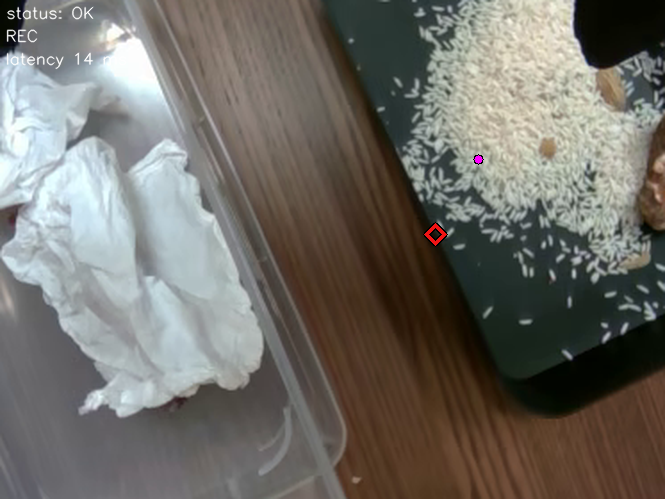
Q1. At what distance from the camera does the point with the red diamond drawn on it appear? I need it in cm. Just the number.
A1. 32

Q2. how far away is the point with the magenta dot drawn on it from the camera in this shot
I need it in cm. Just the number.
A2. 32

